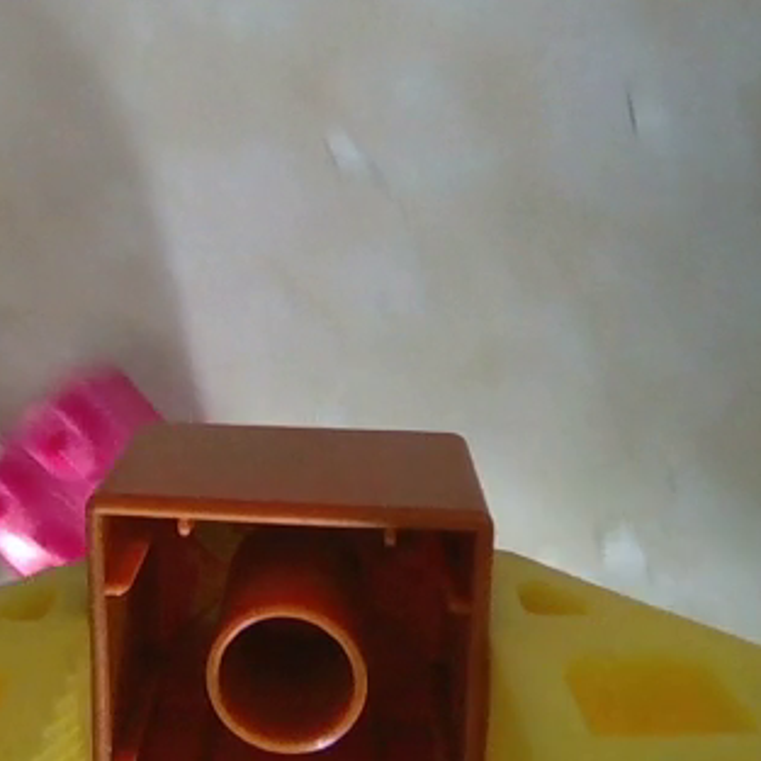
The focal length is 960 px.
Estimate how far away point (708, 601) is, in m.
0.16
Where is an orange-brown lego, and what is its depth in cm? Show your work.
Location: (295, 577)
Opposite edges: (93, 622), (485, 622)
Size in the image = 485 − 93 = 392 px
Real size ≈ 3.0 cm
Depth = focal length × real size / size in the image = 960 × 3.0 / 392 = 7.3 cm
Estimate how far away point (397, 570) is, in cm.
8.5
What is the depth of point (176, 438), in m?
0.09
